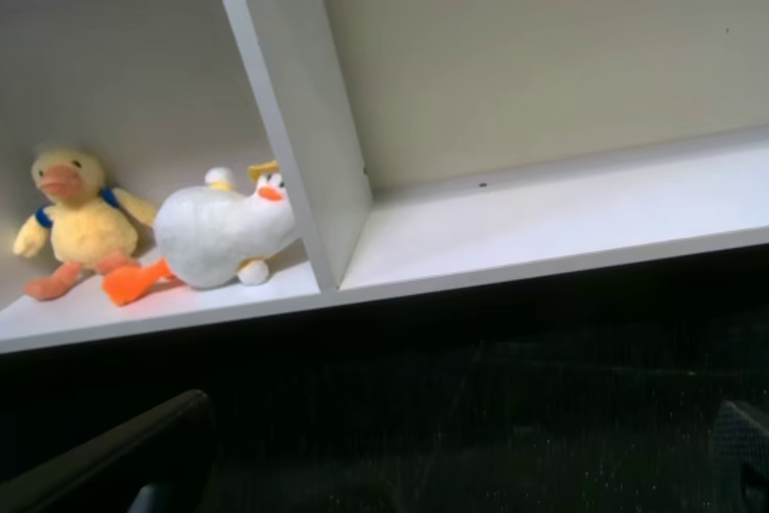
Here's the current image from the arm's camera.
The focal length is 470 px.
Would the yellow plush duck remain out ahead of the end effector after it moves 16 centimetres forward? Reply YES or NO.
Answer: YES
Which side would I find the yellow plush duck on relative to my fingers, left or right?
Answer: left
